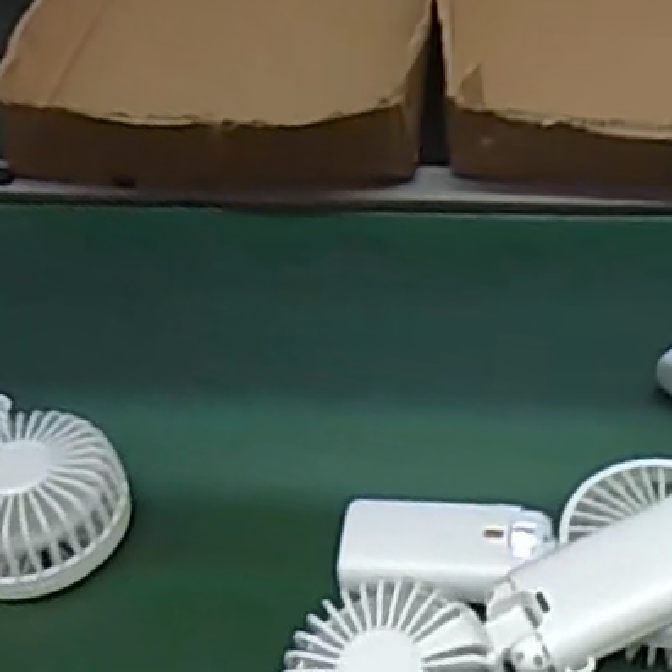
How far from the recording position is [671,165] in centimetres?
68.9

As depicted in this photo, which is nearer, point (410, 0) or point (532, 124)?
point (532, 124)

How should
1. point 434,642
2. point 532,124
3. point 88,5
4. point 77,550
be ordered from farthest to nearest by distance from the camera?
point 88,5 > point 532,124 > point 77,550 > point 434,642

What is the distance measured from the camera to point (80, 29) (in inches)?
33.15

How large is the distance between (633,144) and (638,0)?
0.964 feet

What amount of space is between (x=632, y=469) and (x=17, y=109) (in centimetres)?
46.2

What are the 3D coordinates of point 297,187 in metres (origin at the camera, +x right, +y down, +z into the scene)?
(-0.025, -0.096, 0.709)

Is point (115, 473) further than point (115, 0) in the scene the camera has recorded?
No

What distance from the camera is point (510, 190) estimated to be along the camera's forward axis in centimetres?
73.2

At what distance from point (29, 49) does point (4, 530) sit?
436 mm

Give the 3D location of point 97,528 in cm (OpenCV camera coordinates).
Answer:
(-10.9, 8.8, 51.1)

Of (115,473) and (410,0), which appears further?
(410,0)

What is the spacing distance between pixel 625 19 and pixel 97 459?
610 mm

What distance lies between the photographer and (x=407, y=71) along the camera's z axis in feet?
2.43

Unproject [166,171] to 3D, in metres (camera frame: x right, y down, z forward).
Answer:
(-0.112, -0.108, 0.726)

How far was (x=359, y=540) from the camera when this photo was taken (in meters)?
0.50

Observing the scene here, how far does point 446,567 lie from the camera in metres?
0.48

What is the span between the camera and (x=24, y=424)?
530 millimetres

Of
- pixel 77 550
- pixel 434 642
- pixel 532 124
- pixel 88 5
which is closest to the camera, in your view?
pixel 434 642

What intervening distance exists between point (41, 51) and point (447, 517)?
497 mm

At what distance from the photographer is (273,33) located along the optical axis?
85.2cm

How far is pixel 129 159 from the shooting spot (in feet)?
2.39

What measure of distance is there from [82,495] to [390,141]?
31.4 cm
